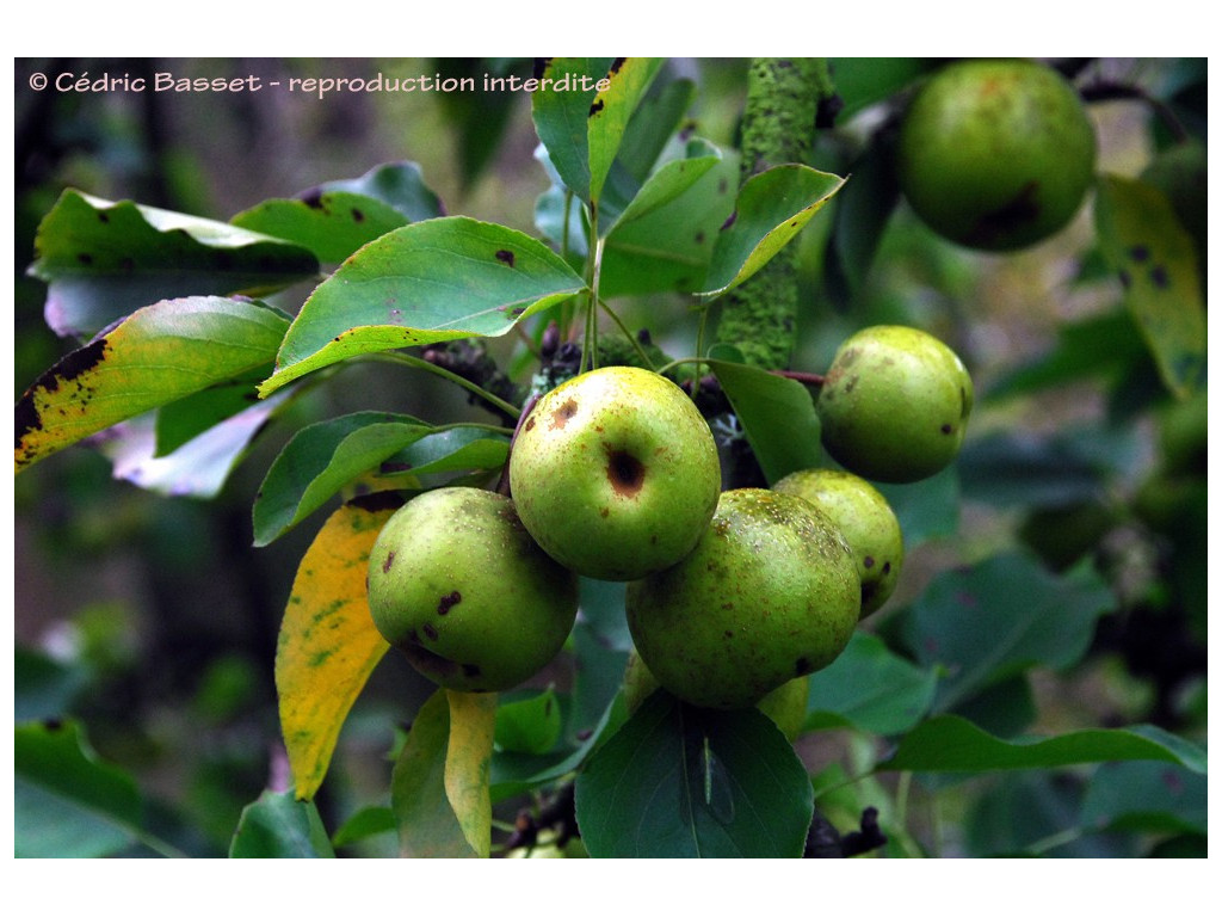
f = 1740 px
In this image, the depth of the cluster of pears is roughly 282 mm.
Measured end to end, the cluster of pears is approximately 102 mm.
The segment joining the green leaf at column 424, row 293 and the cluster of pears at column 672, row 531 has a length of 61 mm.
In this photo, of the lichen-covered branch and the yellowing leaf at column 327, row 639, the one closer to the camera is the yellowing leaf.
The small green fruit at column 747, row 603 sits 293 mm from the camera.
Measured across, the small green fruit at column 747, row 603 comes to 40 mm.
